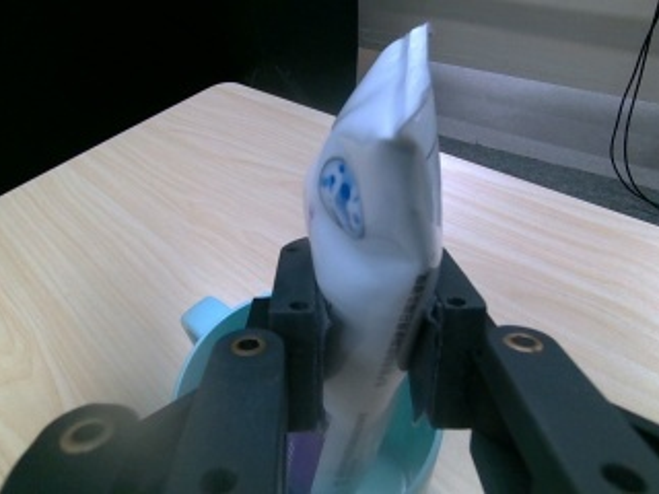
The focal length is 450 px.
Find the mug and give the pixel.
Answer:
(211, 340)

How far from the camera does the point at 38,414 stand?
0.844 feet

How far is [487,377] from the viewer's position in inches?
2.78

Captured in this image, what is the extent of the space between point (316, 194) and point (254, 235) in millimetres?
273

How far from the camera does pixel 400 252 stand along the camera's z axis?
7.4 cm

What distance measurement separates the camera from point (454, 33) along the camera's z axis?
1.326m

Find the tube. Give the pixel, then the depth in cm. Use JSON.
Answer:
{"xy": [377, 237], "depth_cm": 7.4}

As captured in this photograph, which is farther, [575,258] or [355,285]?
[575,258]

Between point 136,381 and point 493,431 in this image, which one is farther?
point 136,381

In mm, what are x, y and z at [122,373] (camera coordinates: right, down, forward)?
(-127, 78, 271)

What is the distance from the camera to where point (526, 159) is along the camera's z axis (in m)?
1.376

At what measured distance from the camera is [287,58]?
128.7 centimetres

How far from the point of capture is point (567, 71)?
46.76 inches

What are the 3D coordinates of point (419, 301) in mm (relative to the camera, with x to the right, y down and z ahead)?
(16, 10, 79)

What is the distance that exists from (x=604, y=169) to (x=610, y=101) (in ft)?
0.850

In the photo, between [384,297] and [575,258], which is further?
[575,258]

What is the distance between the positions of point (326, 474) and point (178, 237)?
287 millimetres

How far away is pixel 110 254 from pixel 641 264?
0.378 meters

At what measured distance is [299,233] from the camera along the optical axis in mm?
344
